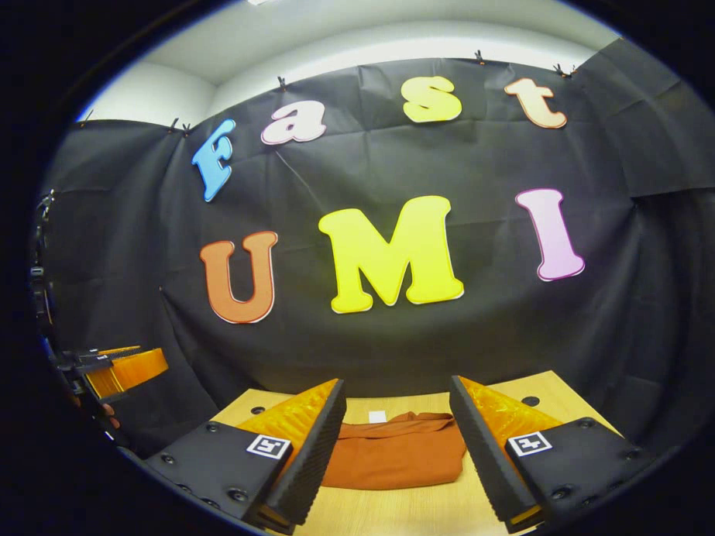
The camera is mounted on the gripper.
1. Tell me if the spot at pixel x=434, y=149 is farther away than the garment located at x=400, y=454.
yep
